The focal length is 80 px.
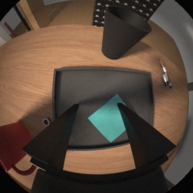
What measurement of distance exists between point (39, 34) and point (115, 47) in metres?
0.24

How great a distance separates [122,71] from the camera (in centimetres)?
13.6

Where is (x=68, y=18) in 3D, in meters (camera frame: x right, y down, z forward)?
(-0.758, -2.064, 1.113)

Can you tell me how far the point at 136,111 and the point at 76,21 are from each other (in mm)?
2197

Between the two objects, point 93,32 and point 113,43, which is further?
point 93,32

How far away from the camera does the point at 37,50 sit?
125 millimetres

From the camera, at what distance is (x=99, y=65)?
0.14 meters

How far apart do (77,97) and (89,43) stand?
12.3 centimetres

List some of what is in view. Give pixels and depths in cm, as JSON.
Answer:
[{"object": "pencil", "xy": [165, 72], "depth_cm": 15.7}, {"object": "cup", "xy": [122, 31], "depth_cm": 6.1}, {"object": "tile", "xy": [109, 119], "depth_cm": 12.3}, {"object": "plug", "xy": [165, 79], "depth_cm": 14.5}, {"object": "tray", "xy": [94, 95], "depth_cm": 13.2}, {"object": "nut", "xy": [45, 122], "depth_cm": 11.7}]

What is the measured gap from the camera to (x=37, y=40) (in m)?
0.12

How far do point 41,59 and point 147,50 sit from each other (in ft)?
0.96

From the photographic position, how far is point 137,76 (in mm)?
145

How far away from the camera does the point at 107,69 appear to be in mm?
130

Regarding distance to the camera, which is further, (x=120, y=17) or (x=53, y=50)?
(x=53, y=50)

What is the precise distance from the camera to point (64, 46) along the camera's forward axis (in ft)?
0.44

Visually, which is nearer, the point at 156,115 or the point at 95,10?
the point at 156,115

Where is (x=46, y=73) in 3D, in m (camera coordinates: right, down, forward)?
(-0.103, -0.045, 0.126)

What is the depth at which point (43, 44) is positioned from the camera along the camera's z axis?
0.13 m
